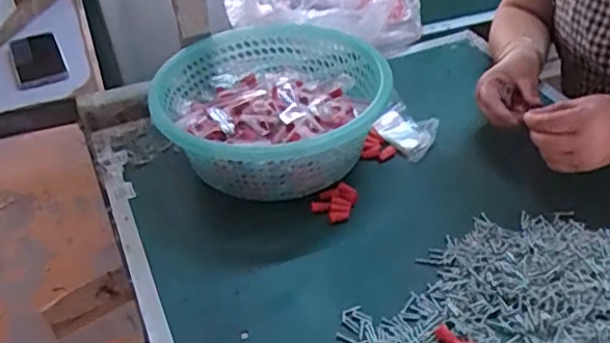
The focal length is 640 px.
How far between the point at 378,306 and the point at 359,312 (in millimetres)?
20

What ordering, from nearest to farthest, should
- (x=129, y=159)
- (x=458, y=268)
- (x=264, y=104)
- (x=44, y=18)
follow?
1. (x=458, y=268)
2. (x=264, y=104)
3. (x=129, y=159)
4. (x=44, y=18)

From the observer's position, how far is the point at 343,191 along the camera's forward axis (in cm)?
72.0

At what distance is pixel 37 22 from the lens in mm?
1045

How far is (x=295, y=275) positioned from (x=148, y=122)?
34.7cm

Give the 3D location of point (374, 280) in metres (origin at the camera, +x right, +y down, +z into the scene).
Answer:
(0.069, 0.107, 0.628)

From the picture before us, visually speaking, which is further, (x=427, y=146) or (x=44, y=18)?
(x=44, y=18)

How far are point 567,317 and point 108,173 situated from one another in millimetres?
537

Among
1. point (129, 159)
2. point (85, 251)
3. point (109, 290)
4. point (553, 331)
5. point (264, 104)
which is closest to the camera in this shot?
point (553, 331)

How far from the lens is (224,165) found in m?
0.68

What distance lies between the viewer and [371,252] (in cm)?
66.2

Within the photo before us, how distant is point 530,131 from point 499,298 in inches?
7.98

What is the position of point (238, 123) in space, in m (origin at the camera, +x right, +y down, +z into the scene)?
(-0.073, -0.053, 0.697)

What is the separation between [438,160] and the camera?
779 mm

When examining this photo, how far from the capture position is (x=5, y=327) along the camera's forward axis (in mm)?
1532

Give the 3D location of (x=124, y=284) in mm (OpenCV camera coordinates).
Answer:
(-395, 246, 1379)

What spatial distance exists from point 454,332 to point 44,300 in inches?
47.79

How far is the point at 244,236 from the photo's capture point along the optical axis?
0.69 m

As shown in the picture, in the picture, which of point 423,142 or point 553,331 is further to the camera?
point 423,142

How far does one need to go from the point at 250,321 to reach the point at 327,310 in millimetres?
74

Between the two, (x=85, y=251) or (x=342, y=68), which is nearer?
(x=342, y=68)

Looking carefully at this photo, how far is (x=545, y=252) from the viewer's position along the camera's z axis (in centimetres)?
63.5

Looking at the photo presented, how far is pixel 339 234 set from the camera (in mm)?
683
